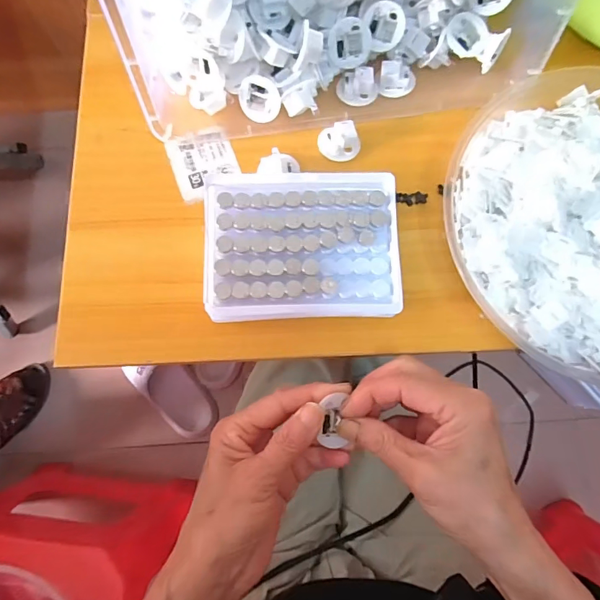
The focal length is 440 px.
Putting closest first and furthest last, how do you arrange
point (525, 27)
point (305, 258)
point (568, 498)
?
1. point (305, 258)
2. point (525, 27)
3. point (568, 498)

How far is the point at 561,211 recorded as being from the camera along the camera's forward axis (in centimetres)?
31.1

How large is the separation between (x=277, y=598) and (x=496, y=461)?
240 mm

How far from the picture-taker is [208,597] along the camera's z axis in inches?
8.94

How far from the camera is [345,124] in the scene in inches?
13.22

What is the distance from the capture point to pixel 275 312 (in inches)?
11.46

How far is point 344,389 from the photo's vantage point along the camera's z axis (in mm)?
268

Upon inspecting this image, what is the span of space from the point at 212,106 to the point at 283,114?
54 mm

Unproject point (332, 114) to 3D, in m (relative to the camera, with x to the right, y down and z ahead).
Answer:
(0.026, -0.145, 0.342)

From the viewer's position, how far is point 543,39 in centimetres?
31.7

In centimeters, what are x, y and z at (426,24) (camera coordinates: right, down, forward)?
(9.7, -21.1, 33.3)

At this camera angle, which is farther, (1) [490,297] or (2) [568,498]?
(2) [568,498]

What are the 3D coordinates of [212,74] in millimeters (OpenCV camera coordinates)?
(-64, -165, 318)

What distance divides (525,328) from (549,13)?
0.729 ft

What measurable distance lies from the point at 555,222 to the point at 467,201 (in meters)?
0.06

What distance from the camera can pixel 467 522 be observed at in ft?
0.73

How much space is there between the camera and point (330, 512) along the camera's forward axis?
1.421 feet

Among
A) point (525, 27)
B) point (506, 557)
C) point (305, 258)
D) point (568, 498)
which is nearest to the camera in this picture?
point (506, 557)

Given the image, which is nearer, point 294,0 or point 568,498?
point 294,0

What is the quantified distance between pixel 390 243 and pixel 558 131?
0.16 m

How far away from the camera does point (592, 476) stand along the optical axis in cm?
77.4

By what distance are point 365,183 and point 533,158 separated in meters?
0.12

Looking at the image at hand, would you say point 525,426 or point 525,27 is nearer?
point 525,27
